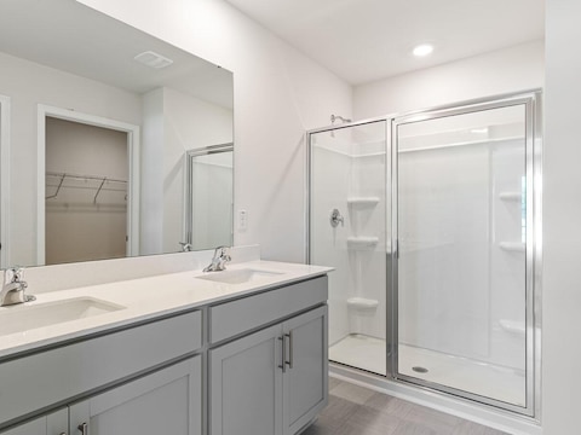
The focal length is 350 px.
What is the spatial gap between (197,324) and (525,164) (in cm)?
202

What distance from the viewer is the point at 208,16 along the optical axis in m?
1.99

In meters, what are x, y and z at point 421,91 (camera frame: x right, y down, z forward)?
(1.17, -1.14, 3.21)

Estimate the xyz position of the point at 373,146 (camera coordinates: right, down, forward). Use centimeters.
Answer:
(67, -58, 290)

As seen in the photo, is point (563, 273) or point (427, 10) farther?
point (427, 10)

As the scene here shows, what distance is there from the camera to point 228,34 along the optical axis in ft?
6.97

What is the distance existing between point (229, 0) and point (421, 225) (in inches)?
82.8

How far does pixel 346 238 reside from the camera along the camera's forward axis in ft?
10.1

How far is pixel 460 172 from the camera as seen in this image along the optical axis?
2.79m

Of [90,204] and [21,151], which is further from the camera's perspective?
[90,204]

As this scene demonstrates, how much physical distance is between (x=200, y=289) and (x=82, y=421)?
23.8 inches

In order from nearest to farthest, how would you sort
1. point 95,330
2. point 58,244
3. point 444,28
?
point 95,330 < point 58,244 < point 444,28

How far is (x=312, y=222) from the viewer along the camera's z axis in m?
2.89

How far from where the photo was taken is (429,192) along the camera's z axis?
9.31 feet

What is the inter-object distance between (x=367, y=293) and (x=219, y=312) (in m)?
2.07

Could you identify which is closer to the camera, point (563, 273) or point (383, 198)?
point (563, 273)

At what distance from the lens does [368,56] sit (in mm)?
2906

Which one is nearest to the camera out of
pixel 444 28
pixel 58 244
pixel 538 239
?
pixel 58 244

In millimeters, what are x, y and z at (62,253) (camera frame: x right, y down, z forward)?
(-935, 146, 1369)

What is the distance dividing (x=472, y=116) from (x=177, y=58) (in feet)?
6.96

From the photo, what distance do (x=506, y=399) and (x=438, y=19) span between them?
2431 millimetres

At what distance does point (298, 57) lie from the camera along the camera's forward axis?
9.08ft

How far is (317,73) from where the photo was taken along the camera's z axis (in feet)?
9.89
